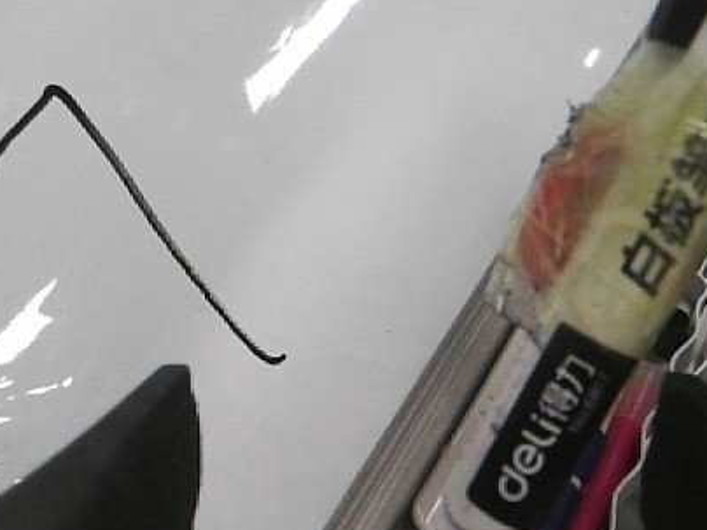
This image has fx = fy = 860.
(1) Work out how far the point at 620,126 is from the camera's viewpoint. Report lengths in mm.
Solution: The point at 620,126 sits about 111 millimeters away.
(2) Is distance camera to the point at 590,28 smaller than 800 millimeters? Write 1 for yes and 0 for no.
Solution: 1
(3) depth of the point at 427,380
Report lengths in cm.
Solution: 28.6 centimeters from the camera.
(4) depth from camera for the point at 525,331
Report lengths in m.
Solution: It's about 0.121 meters away.
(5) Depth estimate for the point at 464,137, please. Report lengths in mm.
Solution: The depth is 305 millimeters.
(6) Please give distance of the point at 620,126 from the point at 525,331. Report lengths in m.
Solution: Looks like 0.031 meters.
